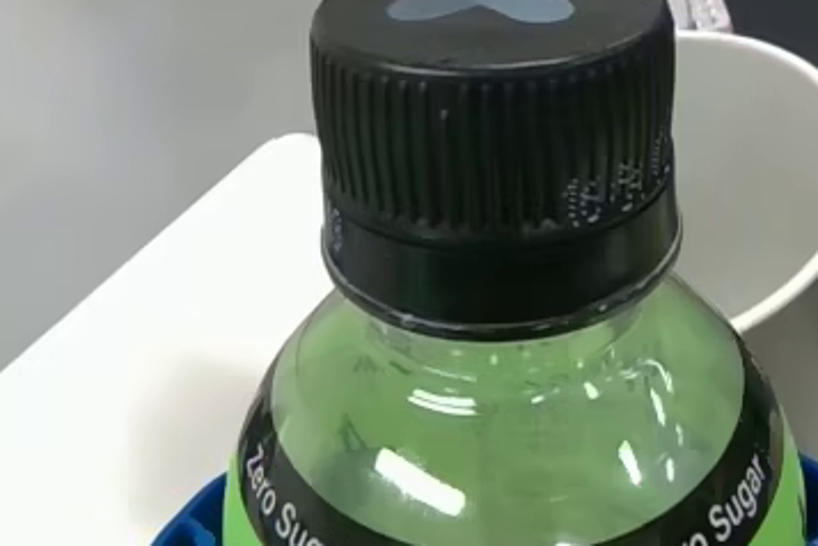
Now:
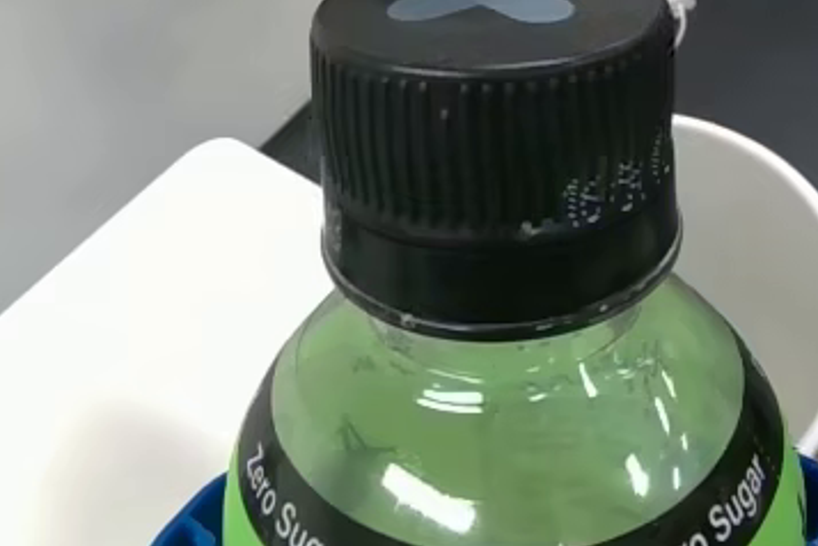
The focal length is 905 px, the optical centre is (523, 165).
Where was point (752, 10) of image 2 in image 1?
[788, 37]
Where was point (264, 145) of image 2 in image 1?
hidden
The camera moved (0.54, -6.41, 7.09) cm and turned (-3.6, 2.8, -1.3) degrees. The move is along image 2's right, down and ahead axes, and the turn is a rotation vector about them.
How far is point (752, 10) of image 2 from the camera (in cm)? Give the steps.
Same point in image 1: (788, 37)
Lens distortion: small
Corrected for the turn = (788, 37) rotated by (3.6, -2.8, 1.3) degrees = (747, -14)
Shift in y = -14 - 10 = -24 px
Pixels from centre = -14 - 165 = -179 px
Depth = (focal length * move down - pixels from centre * move ahead) / shift = (905 * (-6.41) - (-179) * 7.09) / (-24) = (-5801.05 - (-1269.11)) / (-24) = -4531.94 / (-24) = 188.8 cm
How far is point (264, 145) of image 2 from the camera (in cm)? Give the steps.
Same point in image 1: hidden, so can't triangulate
Depth by eye ~ 198.2 cm
